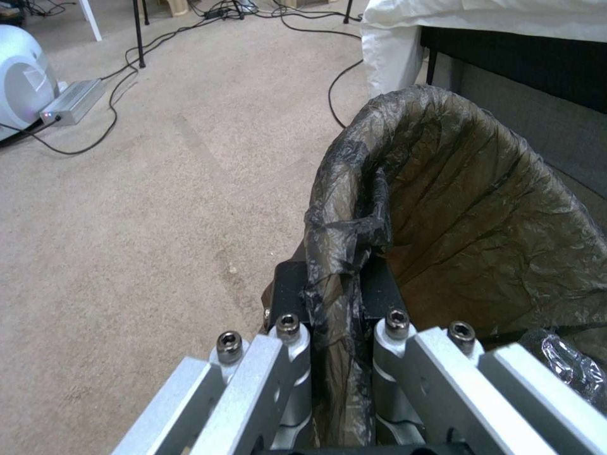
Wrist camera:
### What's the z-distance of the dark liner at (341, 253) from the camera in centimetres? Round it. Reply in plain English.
The camera is 12 centimetres from the dark liner at (341, 253).

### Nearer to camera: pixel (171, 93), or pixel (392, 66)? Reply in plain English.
Pixel (392, 66) is closer to the camera.

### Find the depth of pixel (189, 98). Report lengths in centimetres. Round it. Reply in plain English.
Pixel (189, 98) sits about 125 centimetres away.

